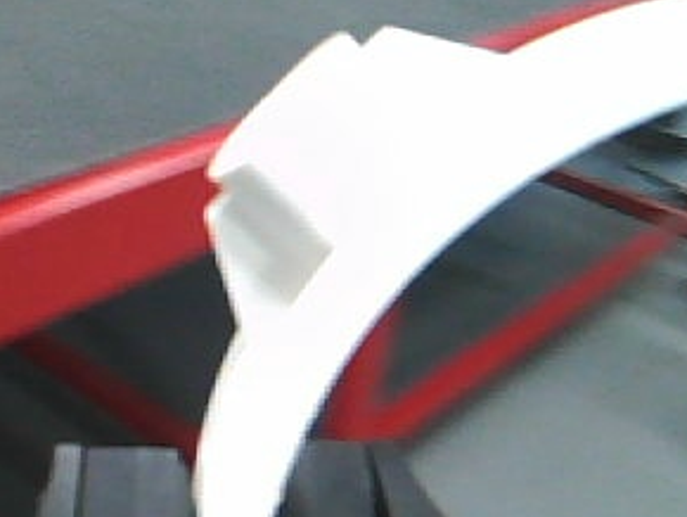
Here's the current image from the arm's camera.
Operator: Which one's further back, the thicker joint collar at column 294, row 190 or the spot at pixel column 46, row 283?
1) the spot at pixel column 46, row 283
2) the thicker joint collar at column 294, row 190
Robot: 1)
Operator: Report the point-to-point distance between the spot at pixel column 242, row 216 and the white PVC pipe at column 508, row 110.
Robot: 3.2 centimetres
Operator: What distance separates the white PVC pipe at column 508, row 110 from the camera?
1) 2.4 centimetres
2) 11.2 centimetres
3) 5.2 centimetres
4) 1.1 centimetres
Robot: 2)
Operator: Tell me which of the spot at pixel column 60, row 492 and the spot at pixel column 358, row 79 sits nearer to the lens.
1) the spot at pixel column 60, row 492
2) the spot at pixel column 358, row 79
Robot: 1)
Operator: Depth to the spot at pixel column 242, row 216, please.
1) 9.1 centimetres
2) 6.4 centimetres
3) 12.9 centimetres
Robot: 3)
